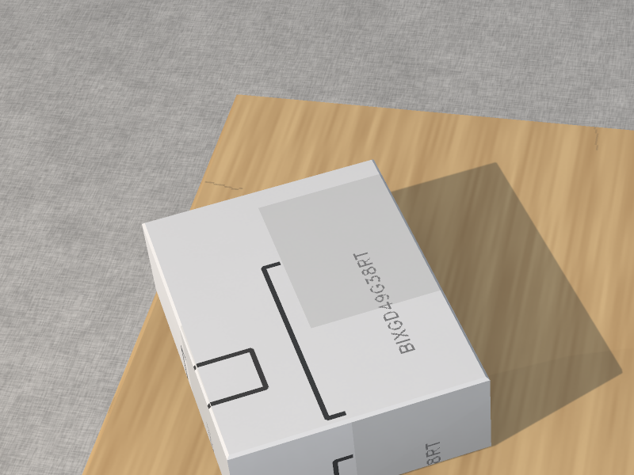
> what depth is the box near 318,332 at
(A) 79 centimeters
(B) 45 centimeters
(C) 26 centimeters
B
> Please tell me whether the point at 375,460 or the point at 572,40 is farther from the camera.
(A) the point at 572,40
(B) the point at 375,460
A
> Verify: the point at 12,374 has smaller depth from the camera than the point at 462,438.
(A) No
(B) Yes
A
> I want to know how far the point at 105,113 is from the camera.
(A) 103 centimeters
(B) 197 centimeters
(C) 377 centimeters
B
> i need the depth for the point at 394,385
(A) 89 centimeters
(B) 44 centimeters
B
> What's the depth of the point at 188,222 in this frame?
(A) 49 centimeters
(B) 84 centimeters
A
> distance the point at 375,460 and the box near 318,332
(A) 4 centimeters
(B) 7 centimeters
A
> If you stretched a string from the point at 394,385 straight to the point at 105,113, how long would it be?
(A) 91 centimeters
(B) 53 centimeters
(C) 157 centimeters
C
